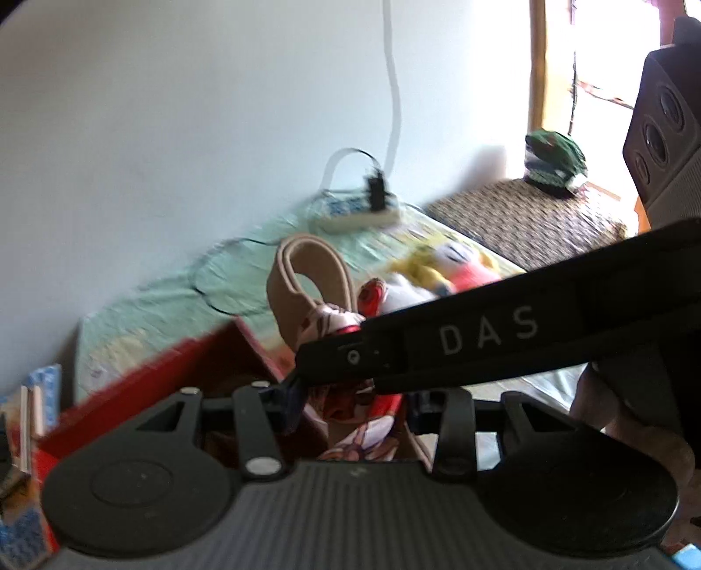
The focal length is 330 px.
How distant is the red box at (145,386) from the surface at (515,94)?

140.6 centimeters

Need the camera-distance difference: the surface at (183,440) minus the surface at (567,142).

-85.6 centimeters

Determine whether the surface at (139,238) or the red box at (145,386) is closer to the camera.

The red box at (145,386)

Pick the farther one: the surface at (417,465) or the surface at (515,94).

The surface at (515,94)

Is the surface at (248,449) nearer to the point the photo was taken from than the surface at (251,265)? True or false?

True

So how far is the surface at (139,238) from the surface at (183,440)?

64.6 centimeters

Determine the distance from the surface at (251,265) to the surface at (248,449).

57.1 centimeters

